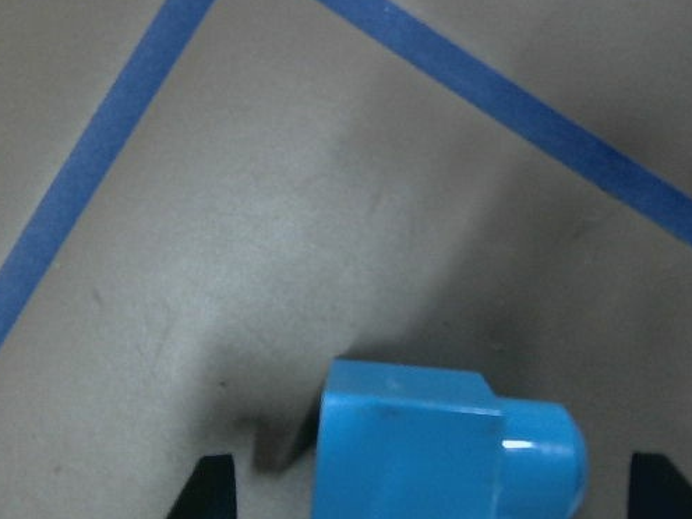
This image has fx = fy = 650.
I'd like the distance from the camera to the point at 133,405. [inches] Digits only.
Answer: 6.6
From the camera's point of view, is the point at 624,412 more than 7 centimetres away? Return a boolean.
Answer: true
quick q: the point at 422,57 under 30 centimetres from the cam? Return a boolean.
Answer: true
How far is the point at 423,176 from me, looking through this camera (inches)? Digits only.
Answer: 6.2
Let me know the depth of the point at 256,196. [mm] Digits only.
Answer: 161
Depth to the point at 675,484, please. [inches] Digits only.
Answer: 5.0
